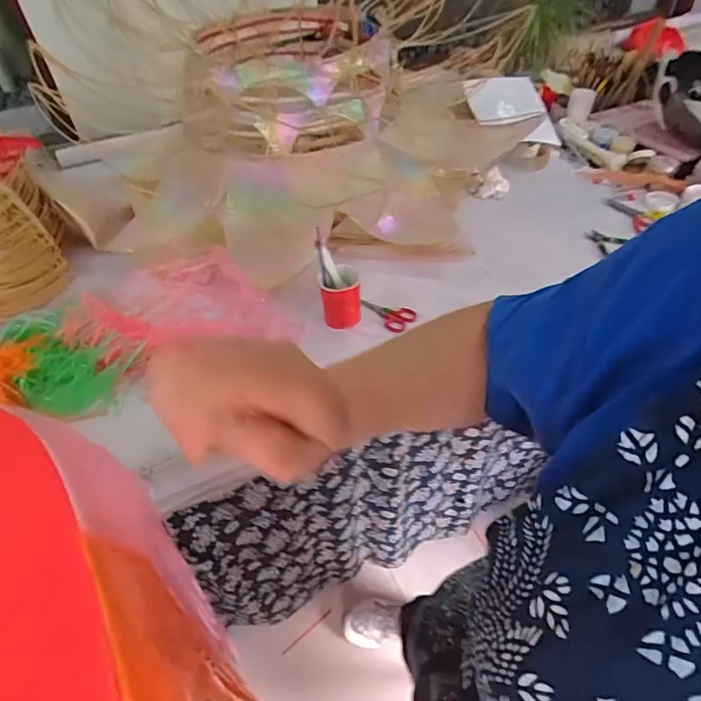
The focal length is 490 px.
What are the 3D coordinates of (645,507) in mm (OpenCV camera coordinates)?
(116, 62, 193)

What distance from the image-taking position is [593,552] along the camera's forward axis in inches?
8.32

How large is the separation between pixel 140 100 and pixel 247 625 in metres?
1.292

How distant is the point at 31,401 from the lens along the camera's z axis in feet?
2.572

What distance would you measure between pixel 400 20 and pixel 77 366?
93.1 centimetres

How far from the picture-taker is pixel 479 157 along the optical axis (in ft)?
3.578

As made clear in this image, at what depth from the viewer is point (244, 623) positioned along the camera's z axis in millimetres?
1203

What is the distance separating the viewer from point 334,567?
1.192 m

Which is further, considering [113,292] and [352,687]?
[352,687]

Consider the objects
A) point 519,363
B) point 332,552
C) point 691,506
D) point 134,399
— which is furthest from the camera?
point 332,552

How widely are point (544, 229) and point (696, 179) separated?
34.0 cm

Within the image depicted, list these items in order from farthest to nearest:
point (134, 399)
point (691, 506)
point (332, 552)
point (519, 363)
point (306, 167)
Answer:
point (332, 552), point (306, 167), point (134, 399), point (519, 363), point (691, 506)

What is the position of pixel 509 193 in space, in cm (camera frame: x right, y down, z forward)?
(37.4, -37.1, 115.9)

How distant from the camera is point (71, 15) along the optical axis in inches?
39.68

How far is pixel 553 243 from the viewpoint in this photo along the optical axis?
3.701 ft

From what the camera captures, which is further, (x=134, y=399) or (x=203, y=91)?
(x=203, y=91)

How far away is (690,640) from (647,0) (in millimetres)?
2832

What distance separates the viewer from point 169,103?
1.118 meters

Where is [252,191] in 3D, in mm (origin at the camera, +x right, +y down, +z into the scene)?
(-199, -321, 994)

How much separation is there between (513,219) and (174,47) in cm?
81.8

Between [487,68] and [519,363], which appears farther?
[487,68]

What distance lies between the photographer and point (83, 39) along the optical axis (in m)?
1.048

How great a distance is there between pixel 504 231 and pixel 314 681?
1147mm
